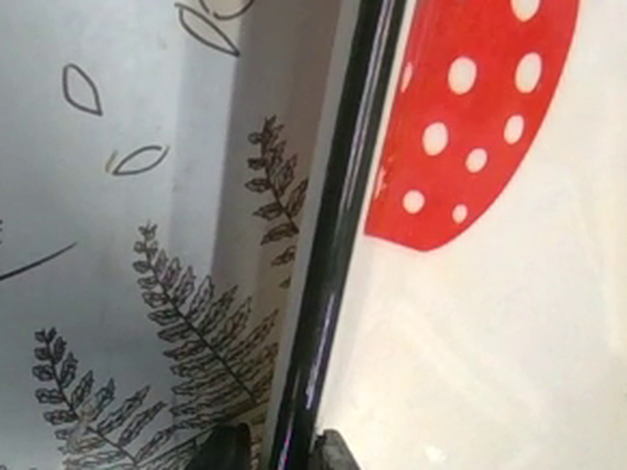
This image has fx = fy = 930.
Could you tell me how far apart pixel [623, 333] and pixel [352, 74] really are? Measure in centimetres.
12.0 cm.
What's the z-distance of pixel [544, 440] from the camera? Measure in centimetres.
21.6 cm.
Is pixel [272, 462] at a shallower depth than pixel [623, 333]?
Yes.
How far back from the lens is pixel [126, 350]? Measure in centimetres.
12.2 cm.
